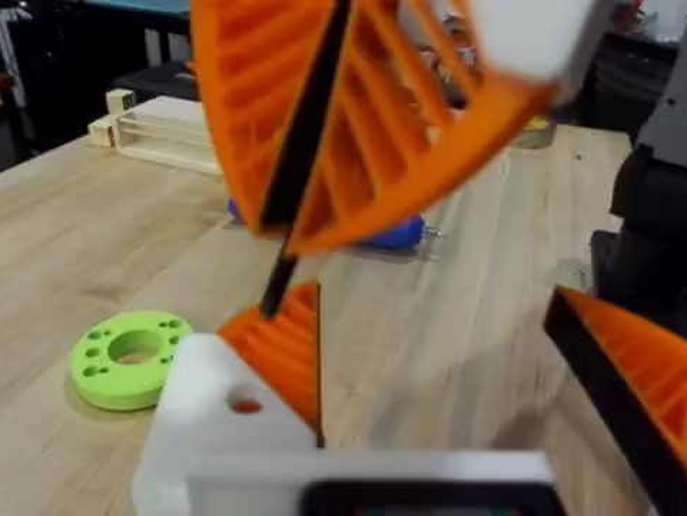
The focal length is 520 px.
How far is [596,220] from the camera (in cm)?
61.9

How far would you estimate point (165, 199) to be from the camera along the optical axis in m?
0.60

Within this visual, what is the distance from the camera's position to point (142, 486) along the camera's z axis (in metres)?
0.09

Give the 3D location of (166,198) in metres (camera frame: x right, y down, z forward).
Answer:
(-0.210, -0.070, 0.607)

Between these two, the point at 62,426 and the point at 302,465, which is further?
the point at 62,426

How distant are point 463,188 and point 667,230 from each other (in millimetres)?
280

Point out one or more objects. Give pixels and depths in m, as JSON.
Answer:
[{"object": "small dark screw", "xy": [278, 293], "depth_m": 0.129}, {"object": "pale wooden box", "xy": [168, 129], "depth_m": 0.689}]

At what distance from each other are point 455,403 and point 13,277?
400 millimetres

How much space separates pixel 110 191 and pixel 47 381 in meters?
0.31

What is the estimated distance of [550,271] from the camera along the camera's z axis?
523 millimetres

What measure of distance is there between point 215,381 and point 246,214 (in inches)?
1.82

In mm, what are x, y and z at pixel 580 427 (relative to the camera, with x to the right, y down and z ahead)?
(160, 115, 362)

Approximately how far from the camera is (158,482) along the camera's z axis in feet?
0.30

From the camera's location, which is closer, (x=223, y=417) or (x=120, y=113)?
(x=223, y=417)

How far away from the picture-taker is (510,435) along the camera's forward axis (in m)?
0.35

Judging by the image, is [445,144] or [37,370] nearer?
[445,144]

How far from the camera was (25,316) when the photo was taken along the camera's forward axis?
1.371ft

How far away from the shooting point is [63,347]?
391 millimetres
